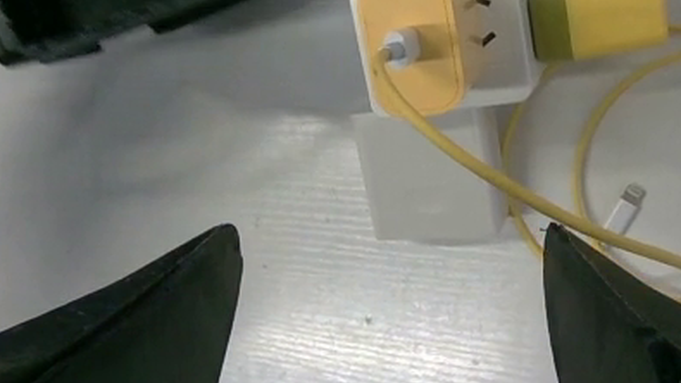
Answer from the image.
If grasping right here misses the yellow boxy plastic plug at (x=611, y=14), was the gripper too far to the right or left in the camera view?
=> left
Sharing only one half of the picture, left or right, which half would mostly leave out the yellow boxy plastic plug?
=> left
